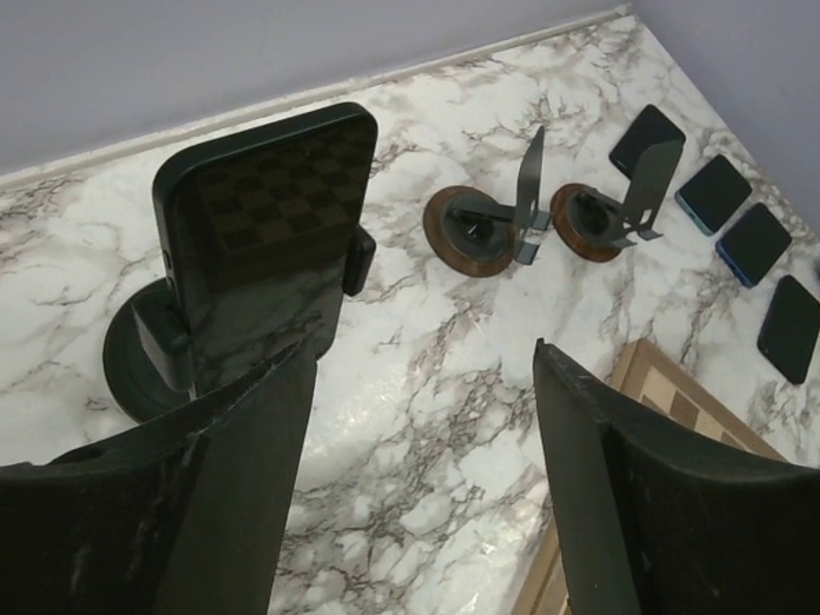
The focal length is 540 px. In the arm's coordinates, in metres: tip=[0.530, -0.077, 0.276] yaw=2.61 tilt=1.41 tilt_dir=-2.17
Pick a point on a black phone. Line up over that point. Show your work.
Black phone: pixel (256, 206)
Going straight down, the gripper lands at: (281, 495)
Offset right in the picture ≈ -0.051 m
Offset up in the picture ≈ 0.041 m
Picture right, in the arm's axes = (cos(yaw), sin(yaw)) = (cos(2.61), sin(2.61)) = (-0.862, 0.507)
Picture up, in the arm's axes = (-sin(yaw), cos(yaw)) = (-0.507, -0.862)
Move = offset right * picture right + offset up * picture up = -0.051 * (-0.862, 0.507) + 0.041 * (-0.507, -0.862) = (0.023, -0.061) m
Target = tip + move = (0.530, -0.077) + (0.023, -0.061) = (0.553, -0.138) m
Distance to move = sqrt(0.023^2 + (-0.061)^2) = 0.065 m
Lined up already (within 0.02 m)? 0.065 >= 0.02, so no
